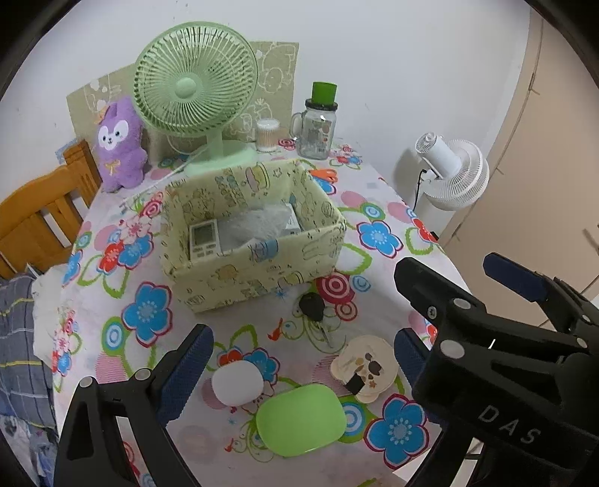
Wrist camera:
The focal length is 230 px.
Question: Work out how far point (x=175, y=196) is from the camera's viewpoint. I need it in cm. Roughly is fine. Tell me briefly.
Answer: The camera is 27cm from point (x=175, y=196).

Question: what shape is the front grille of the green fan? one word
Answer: round

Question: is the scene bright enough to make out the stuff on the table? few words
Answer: yes, well lit

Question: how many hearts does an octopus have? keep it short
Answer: three hearts

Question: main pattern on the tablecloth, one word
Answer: floral

